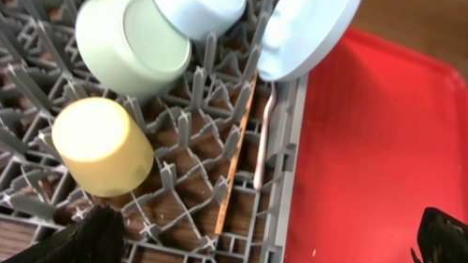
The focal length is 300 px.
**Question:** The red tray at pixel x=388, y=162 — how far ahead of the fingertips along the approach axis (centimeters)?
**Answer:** 28.9 cm

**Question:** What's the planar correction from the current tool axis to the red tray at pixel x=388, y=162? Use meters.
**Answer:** right 0.166 m, down 0.176 m

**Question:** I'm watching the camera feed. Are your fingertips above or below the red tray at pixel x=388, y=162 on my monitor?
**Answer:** below

